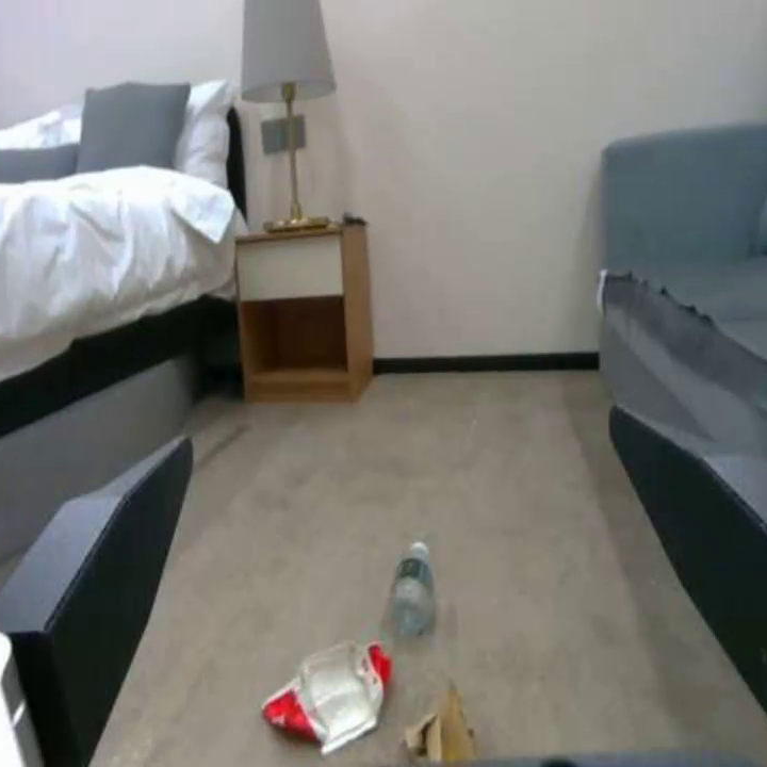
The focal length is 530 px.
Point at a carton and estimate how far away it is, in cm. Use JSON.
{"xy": [329, 699], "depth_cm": 61.6}
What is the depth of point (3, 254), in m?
0.943
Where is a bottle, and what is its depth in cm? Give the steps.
Pixel: (412, 592)
Edges: (392, 589), (433, 589)
Span in the image = 433 - 392 = 41 px
Real span ~ 5.9 cm
Depth = focal length * real span / span in the image = 530 * 5.9 / 41 = 76.3 cm
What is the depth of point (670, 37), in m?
1.635
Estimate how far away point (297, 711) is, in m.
0.611
